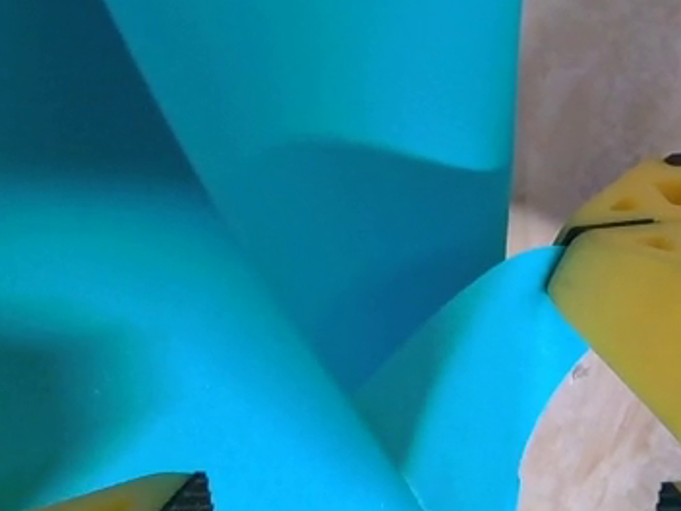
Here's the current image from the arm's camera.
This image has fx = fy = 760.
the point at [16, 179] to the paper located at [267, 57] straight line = 0.036 metres.
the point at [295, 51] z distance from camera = 0.107 metres.
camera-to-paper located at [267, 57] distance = 0.104 metres.
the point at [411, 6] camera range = 0.122 metres.
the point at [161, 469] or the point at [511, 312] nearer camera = The point at [161, 469].
